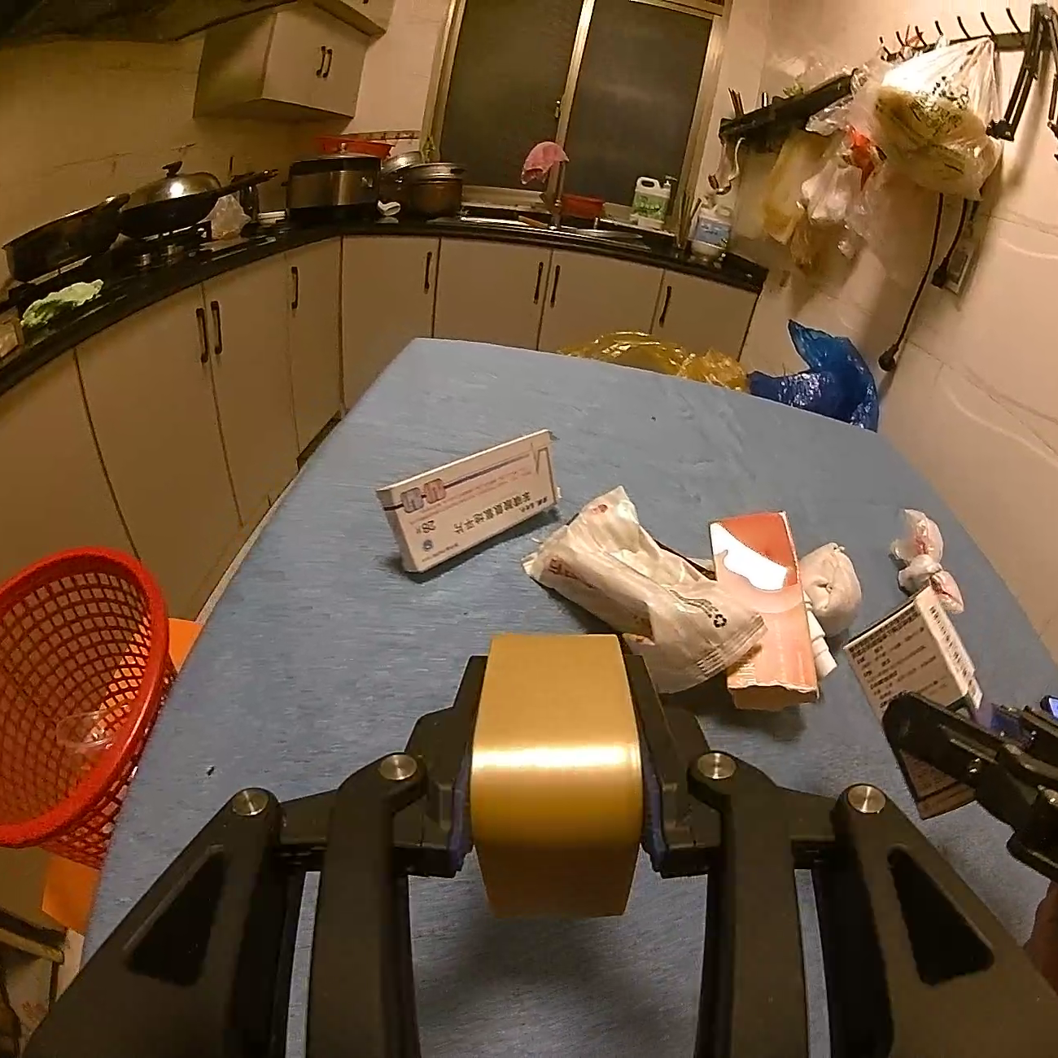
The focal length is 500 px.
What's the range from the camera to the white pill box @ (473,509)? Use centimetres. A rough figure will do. It's roughly 29 cm from the lens.
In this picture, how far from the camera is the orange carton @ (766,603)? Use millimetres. The depth is 236 mm.
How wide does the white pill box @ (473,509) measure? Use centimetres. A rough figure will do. roughly 5 cm
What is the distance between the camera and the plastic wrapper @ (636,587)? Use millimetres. Estimated at 233 mm.
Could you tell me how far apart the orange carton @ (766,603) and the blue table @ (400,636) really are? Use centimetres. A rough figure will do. 19 cm
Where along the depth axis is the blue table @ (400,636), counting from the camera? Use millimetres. The depth is 242 mm.
